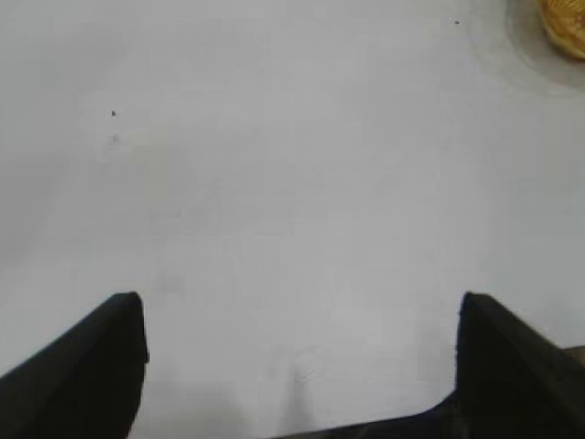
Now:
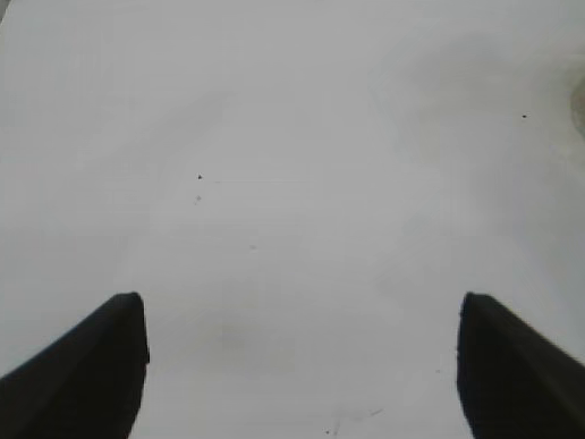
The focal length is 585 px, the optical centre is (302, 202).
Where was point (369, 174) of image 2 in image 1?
[295, 103]
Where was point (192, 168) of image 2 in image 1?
[102, 107]
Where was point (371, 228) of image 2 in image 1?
[300, 167]
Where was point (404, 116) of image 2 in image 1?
[330, 29]
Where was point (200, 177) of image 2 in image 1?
[113, 114]
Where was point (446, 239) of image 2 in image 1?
[375, 174]
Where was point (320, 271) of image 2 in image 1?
[251, 219]
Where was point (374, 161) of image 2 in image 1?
[300, 88]
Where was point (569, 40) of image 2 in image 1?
out of view
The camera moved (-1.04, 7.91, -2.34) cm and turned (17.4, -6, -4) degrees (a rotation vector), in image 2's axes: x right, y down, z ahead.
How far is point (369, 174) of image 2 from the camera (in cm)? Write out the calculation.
Same point in image 1: (295, 103)
Lens distortion: small
Corrected for the turn = (295, 103) rotated by (-17.4, 6, 4) degrees = (357, 284)
Disparity in y = 284 - 174 = 110 px
Pixels from centre = 284 - 202 = 82 px
Depth = (focal length × move down - pixels from centre × move ahead) / disparity = (585 × 7.91 - 82 × (-2.34)) / 110 = (4627.35 - (-191.88)) / 110 = 4819.23 / 110 = 43.8 cm
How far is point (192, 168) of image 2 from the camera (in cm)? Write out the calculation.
Same point in image 1: (102, 107)
Lens distortion: small
Corrected for the turn = (102, 107) rotated by (-17.4, 6, 4) degrees = (170, 275)
Disparity in y = 275 - 168 = 107 px
Pixels from centre = 275 - 202 = 73 px
Depth = (focal length × move down - pixels from centre × move ahead) / disparity = (585 × 7.91 - 73 × (-2.34)) / 107 = (4627.35 - (-170.82)) / 107 = 4798.17 / 107 = 44.8 cm
